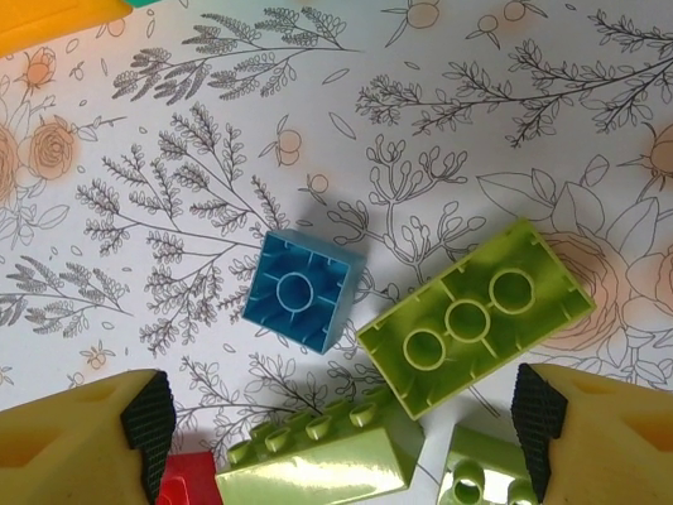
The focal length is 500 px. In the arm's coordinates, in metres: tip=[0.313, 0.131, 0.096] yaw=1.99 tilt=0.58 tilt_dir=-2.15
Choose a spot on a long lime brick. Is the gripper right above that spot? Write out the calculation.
Long lime brick: at (475, 313)
Spot straight below the gripper: (411, 321)
Offset right in the picture: about 0.020 m
Offset up in the picture: about 0.003 m
Picture right, in the arm's axes = (cos(yaw), sin(yaw)) = (cos(1.99), sin(1.99)) = (-0.407, 0.913)
Picture up, in the arm's axes = (-sin(yaw), cos(yaw)) = (-0.913, -0.407)
Move = offset right * picture right + offset up * picture up = 0.020 * (-0.407, 0.913) + 0.003 * (-0.913, -0.407) = (-0.011, 0.017) m
Goal = tip + move = (0.313, 0.131) + (-0.011, 0.017) = (0.302, 0.148) m
Distance to move = sqrt((-0.011)^2 + 0.017^2) = 0.02025 m
Lined up (within 0.02 m)? 0.02025 >= 0.02, so no
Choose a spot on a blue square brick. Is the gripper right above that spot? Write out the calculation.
Blue square brick: at (298, 288)
Spot straight below the gripper: (411, 321)
Offset right in the picture: about -0.038 m
Offset up in the picture: about 0.009 m
Picture right, in the arm's axes = (cos(yaw), sin(yaw)) = (cos(1.99), sin(1.99)) = (-0.407, 0.913)
Picture up, in the arm's axes = (-sin(yaw), cos(yaw)) = (-0.913, -0.407)
Move = offset right * picture right + offset up * picture up = -0.038 * (-0.407, 0.913) + 0.009 * (-0.913, -0.407) = (0.007, -0.038) m
Goal = tip + move = (0.313, 0.131) + (0.007, -0.038) = (0.320, 0.093) m
Distance to move = sqrt(0.007^2 + (-0.038)^2) = 0.039 m
Lined up (within 0.02 m)? 0.039 >= 0.02, so no
